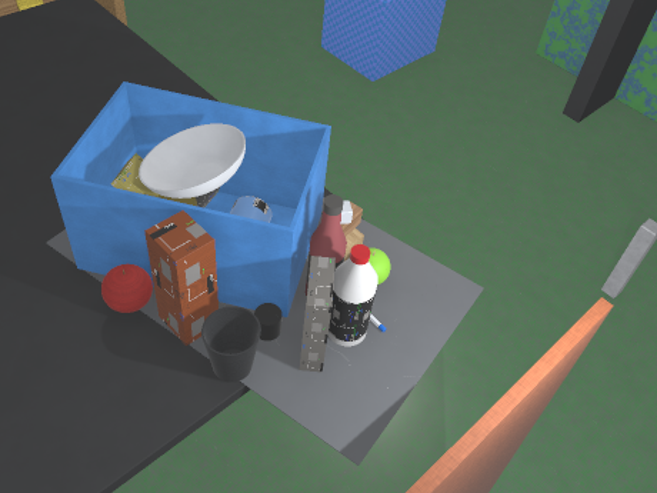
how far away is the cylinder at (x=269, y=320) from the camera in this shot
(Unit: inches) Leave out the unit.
43.3
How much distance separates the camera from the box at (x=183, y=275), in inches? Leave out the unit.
38.5
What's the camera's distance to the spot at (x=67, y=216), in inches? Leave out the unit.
42.9
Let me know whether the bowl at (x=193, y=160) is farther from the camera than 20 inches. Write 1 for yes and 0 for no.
1
